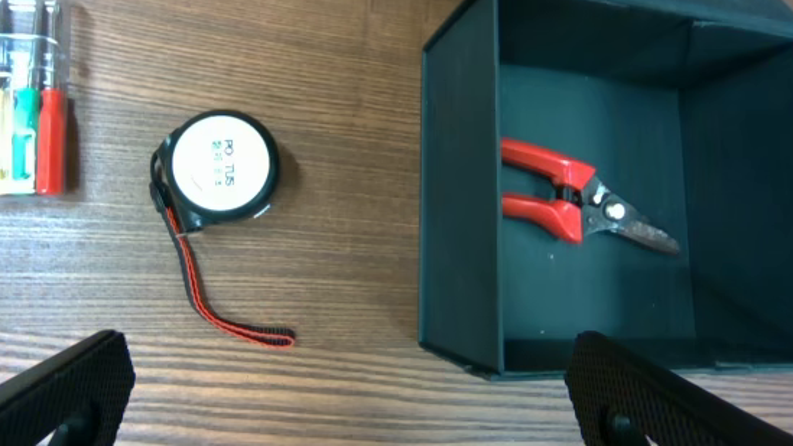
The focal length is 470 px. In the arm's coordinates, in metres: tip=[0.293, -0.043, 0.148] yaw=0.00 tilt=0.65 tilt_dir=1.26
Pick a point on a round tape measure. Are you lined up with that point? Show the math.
Round tape measure: pixel (221, 166)
Where the gripper would land if lowered straight down: (283, 296)
Gap right in the image ≈ -0.033 m
Gap up in the image ≈ 0.062 m
Image right, in the arm's axes = (cos(yaw), sin(yaw)) = (cos(0.00), sin(0.00)) = (1.000, 0.000)
Image up, in the arm's axes = (-sin(yaw), cos(yaw)) = (0.000, 1.000)
Move = gap right × image right + gap up × image up = -0.033 × (1.000, 0.000) + 0.062 × (0.000, 1.000) = (-0.033, 0.062) m
New position = tip + move = (0.293, -0.043) + (-0.033, 0.062) = (0.260, 0.019) m
Length of the move = √((-0.033)² + 0.062²) = 0.070 m
Lined up (within 0.02 m)? 0.070 ≥ 0.02, so no
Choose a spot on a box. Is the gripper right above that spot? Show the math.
Box: pixel (460, 186)
Where the gripper would land if lowered straight down: (283, 296)
Gap right in the image ≈ 0.082 m
Gap up in the image ≈ 0.056 m
Image right, in the arm's axes = (cos(yaw), sin(yaw)) = (cos(0.00), sin(0.00)) = (1.000, 0.000)
Image up, in the arm's axes = (-sin(yaw), cos(yaw)) = (0.000, 1.000)
Move = gap right × image right + gap up × image up = 0.082 × (1.000, 0.000) + 0.056 × (0.000, 1.000) = (0.082, 0.056) m
New position = tip + move = (0.293, -0.043) + (0.082, 0.056) = (0.375, 0.013) m
Length of the move = √(0.082² + 0.056²) = 0.099 m
Lined up (within 0.02 m)? 0.099 ≥ 0.02, so no
